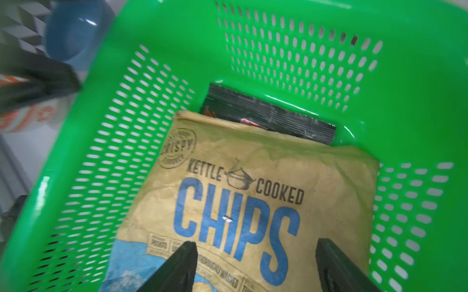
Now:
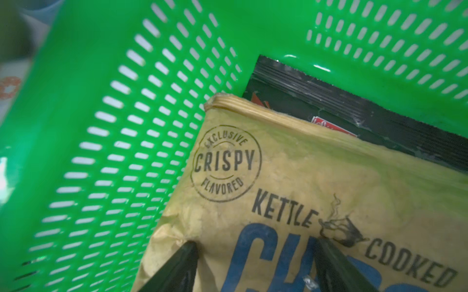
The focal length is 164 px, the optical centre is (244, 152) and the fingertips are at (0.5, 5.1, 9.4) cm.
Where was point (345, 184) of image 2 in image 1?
[242, 151]
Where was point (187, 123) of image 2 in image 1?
[157, 128]
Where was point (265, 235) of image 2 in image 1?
[194, 184]
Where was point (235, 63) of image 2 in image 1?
[188, 88]
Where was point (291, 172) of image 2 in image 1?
[210, 148]
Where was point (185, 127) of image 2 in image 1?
[156, 130]
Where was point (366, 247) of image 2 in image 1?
[256, 186]
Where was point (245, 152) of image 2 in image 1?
[187, 141]
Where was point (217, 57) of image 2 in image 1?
[173, 86]
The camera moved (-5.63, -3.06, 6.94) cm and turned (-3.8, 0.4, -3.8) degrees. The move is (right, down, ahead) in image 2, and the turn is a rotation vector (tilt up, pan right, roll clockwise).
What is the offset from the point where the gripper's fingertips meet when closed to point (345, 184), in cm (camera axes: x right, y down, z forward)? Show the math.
In image 1: (242, 151)
Lens distortion: small
With the camera's turn undone = (242, 151) rotated by (3.8, -0.4, 3.8) degrees = (241, 140)
Shift in x = 241 − 345 = -104 px
Pixels from centre = 241 − 244 = -3 px
Depth = (focal length × move right − pixels from centre × move ahead) ÷ shift = (164 × (-5.63) − (-3) × 6.94) ÷ (-104) = (-923.32 − (-20.82)) ÷ (-104) = -902.5 ÷ (-104) = 8.7 cm
Right of the camera = (x − centre x) × depth ÷ focal length = (345 − 244) × 8.7 ÷ 164 = 5.4 cm
Down from the camera = (y − centre y) × depth ÷ focal length = (184 − 152) × 8.7 ÷ 164 = 1.7 cm
From the fingertips = (right, down, depth) − fingertips = (5.4, 1.7, 8.7) − (0.5, 5.1, 9.4) = (4.9, -3.4, -0.7) cm
Between the fingers? no
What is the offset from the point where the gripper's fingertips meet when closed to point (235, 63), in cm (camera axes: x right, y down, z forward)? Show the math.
In image 1: (188, 88)
Lens distortion: small
With the camera's turn undone = (188, 88) rotated by (3.8, -0.4, 3.8) degrees = (190, 71)
Shift in x = 190 − 235 = -45 px
Pixels from centre = 190 − 244 = -54 px
Depth = (focal length × move right − pixels from centre × move ahead) ÷ shift = (164 × (-5.63) − (-54) × 6.94) ÷ (-45) = (-923.32 − (-374.76)) ÷ (-45) = -548.56 ÷ (-45) = 12.2 cm
Right of the camera ≈ -0.7 cm
Down from the camera ≈ -6.2 cm
From the fingertips = (right, down, depth) − fingertips = (-0.7, -6.2, 12.2) − (0.5, 5.1, 9.4) = (-1.2, -11.3, 2.8) cm
Between the fingers? no
